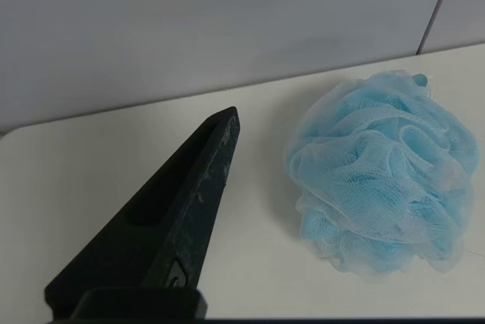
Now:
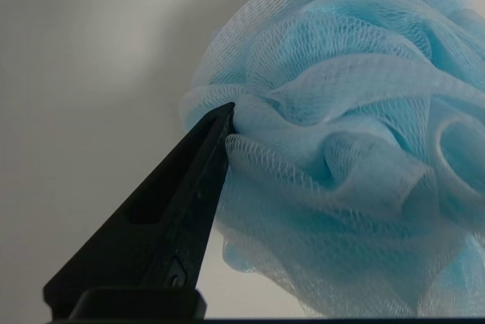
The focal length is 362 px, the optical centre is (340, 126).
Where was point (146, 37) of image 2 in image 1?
[264, 127]
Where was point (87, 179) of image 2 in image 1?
[224, 207]
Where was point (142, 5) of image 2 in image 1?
[263, 109]
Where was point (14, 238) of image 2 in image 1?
hidden
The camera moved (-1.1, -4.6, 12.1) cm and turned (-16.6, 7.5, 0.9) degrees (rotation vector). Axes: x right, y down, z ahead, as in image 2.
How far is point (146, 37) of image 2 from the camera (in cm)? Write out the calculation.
In image 1: (264, 127)
Lens distortion: small
Without the rotation = (264, 127) rotated by (16.6, -7.5, -0.9) degrees = (207, 19)
Shift in x = 207 − 146 = 61 px
Pixels from centre = 207 − 340 = -133 px
Depth = (focal length × move right − pixels from centre × move ahead) ÷ shift = (362 × (-1.1) − (-133) × 12.1) ÷ 61 = (-398.2 − (-1609.3)) ÷ 61 = 1211.1 ÷ 61 = 19.9 cm
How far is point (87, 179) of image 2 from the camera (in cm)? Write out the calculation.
In image 1: (224, 207)
Lens distortion: small
Without the rotation = (224, 207) rotated by (16.6, -7.5, -0.9) degrees = (173, 104)
Shift in x = 173 − 87 = 86 px
Pixels from centre = 173 − 340 = -167 px
Depth = (focal length × move right − pixels from centre × move ahead) ÷ shift = (362 × (-1.1) − (-167) × 12.1) ÷ 86 = (-398.2 − (-2020.7)) ÷ 86 = 1622.5 ÷ 86 = 18.9 cm
